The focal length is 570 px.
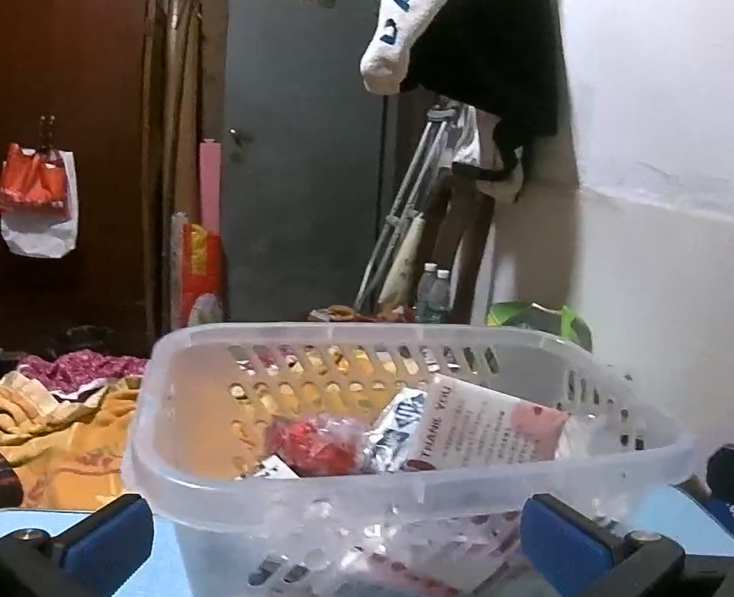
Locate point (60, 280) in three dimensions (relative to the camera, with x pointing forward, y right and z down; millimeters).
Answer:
(2115, -1259, -104)

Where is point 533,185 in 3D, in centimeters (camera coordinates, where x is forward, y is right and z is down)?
(140.7, 42.8, -29.8)

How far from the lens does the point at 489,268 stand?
1.651 meters

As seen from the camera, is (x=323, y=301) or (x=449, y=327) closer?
(x=449, y=327)

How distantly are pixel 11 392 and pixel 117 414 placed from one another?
276 mm

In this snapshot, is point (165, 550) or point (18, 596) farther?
point (165, 550)

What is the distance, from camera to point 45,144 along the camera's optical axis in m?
1.971

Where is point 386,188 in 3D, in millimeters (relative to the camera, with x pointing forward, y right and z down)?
(2751, 97, -540)

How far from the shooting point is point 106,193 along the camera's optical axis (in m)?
2.096

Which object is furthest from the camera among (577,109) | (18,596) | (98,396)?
(577,109)

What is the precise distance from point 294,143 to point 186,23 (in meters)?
0.800

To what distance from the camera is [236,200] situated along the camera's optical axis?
255.7 centimetres

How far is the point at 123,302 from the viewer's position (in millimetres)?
2216

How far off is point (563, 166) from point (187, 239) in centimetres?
168.1

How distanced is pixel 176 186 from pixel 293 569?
8.026ft

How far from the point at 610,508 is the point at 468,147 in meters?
1.298

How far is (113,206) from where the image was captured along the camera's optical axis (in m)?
2.118

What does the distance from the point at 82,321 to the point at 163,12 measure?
142.9 cm

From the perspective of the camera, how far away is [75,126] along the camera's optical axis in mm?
1990

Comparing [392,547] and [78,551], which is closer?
[78,551]

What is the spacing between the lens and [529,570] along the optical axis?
0.868ft

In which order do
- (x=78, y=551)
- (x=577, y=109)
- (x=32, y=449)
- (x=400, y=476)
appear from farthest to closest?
(x=577, y=109) > (x=32, y=449) > (x=400, y=476) > (x=78, y=551)

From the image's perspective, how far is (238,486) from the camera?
19.5 cm
